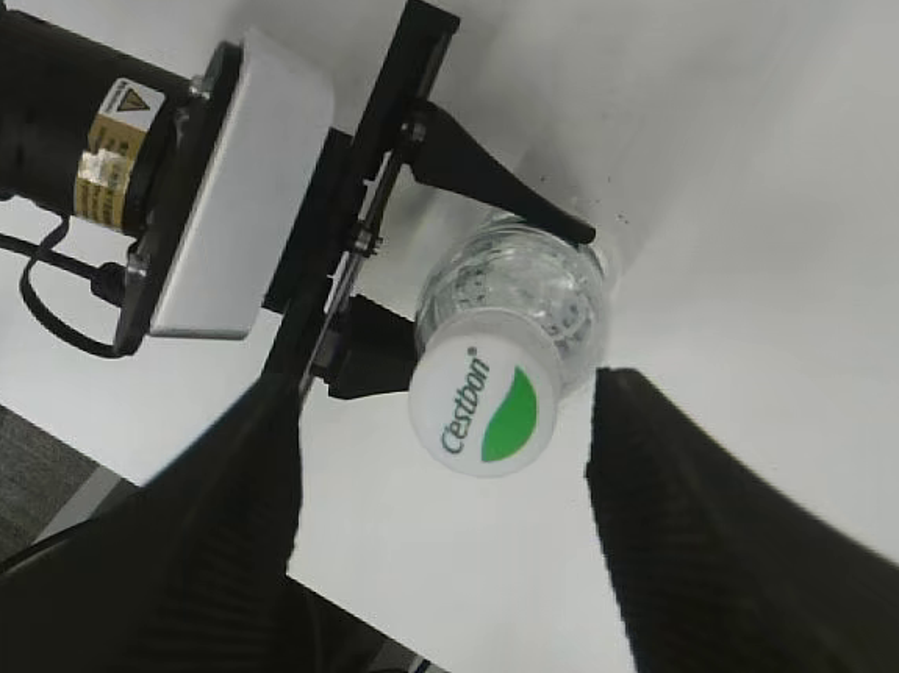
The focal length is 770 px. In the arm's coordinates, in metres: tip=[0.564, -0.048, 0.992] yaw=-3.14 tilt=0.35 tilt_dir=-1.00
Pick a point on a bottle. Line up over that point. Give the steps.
Bottle: at (522, 291)
Where the gripper would land: (480, 368)
Gap right in the picture ≈ 0.004 m
Gap up in the picture ≈ 0.006 m
Picture right, in the arm's axes = (cos(yaw), sin(yaw)) = (cos(-3.14), sin(-3.14)) = (-1.000, -0.002)
Picture up, in the arm's axes = (-sin(yaw), cos(yaw)) = (0.002, -1.000)
Move = gap right × picture right + gap up × picture up = 0.004 × (-1.000, -0.002) + 0.006 × (0.002, -1.000) = (-0.004, -0.006) m
Target = tip + move = (0.564, -0.048) + (-0.004, -0.006) = (0.560, -0.054) m
Length of the move = √((-0.004)² + (-0.006)²) = 0.007 m
Lined up before moving (within 0.02 m)? 0.007 < 0.02, so yes
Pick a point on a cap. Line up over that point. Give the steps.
Cap: at (483, 406)
Where the gripper would land: (480, 368)
Gap right in the picture ≈ 0.001 m
Gap up in the picture ≈ -0.008 m
Picture right, in the arm's axes = (cos(yaw), sin(yaw)) = (cos(-3.14), sin(-3.14)) = (-1.000, -0.002)
Picture up, in the arm's axes = (-sin(yaw), cos(yaw)) = (0.002, -1.000)
Move = gap right × picture right + gap up × picture up = 0.001 × (-1.000, -0.002) + (-0.008) × (0.002, -1.000) = (-0.001, 0.008) m
Target = tip + move = (0.564, -0.048) + (-0.001, 0.008) = (0.563, -0.040) m
Length of the move = √((-0.001)² + 0.008²) = 0.008 m
Lined up before moving (within 0.02 m)? 0.008 < 0.02, so yes
